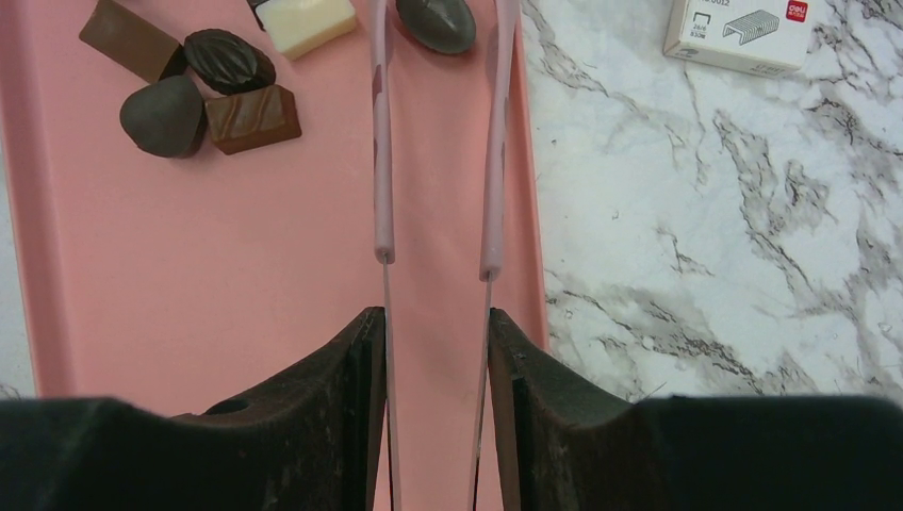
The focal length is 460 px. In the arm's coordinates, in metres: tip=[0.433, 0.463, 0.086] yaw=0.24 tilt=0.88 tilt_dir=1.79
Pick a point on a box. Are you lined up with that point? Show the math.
Box: at (744, 36)
Spot straight below the gripper: (440, 301)
Gap right in the picture ≈ 0.130 m
Gap up in the picture ≈ 0.112 m
Picture right, in the arm's axes = (cos(yaw), sin(yaw)) = (cos(0.24), sin(0.24)) = (0.971, 0.238)
Picture up, in the arm's axes = (-sin(yaw), cos(yaw)) = (-0.238, 0.971)
Move = gap right × picture right + gap up × picture up = 0.130 × (0.971, 0.238) + 0.112 × (-0.238, 0.971) = (0.100, 0.140) m
New position = tip + move = (0.433, 0.463) + (0.100, 0.140) = (0.533, 0.603) m
Distance to move = √(0.100² + 0.140²) = 0.172 m
Lined up (within 0.02 m)? 0.172 ≥ 0.02, so no
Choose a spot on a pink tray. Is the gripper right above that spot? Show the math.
Pink tray: at (198, 266)
Spot straight below the gripper: (440, 301)
Gap right in the picture ≈ -0.108 m
Gap up in the picture ≈ 0.016 m
Picture right, in the arm's axes = (cos(yaw), sin(yaw)) = (cos(0.24), sin(0.24)) = (0.971, 0.238)
Picture up, in the arm's axes = (-sin(yaw), cos(yaw)) = (-0.238, 0.971)
Move = gap right × picture right + gap up × picture up = -0.108 × (0.971, 0.238) + 0.016 × (-0.238, 0.971) = (-0.109, -0.010) m
New position = tip + move = (0.433, 0.463) + (-0.109, -0.010) = (0.324, 0.453) m
Distance to move = √((-0.109)² + (-0.010)²) = 0.109 m
Lined up (within 0.02 m)? 0.109 ≥ 0.02, so no
